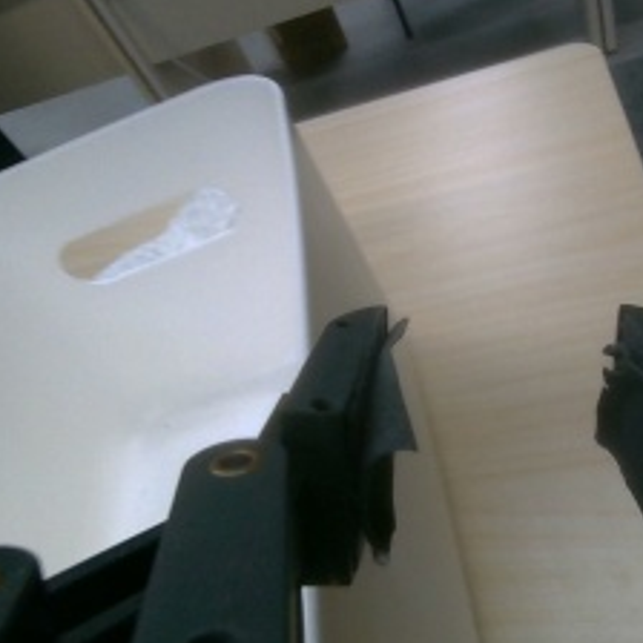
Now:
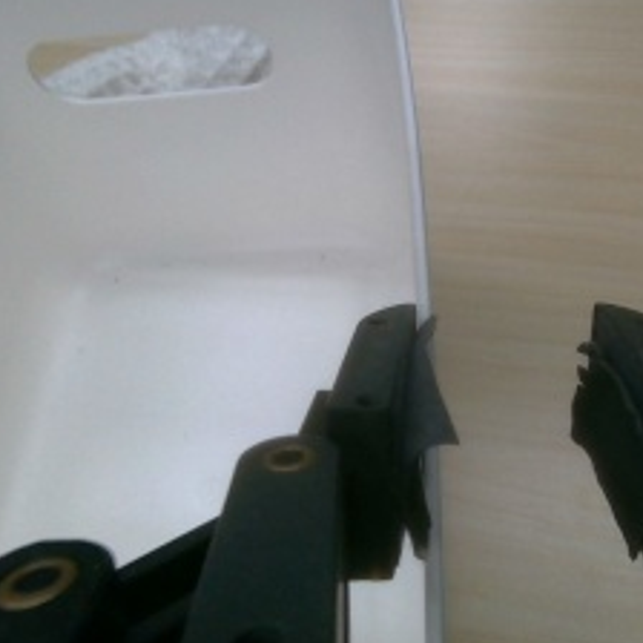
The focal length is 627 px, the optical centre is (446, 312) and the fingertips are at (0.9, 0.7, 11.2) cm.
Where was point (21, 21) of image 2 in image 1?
[44, 227]
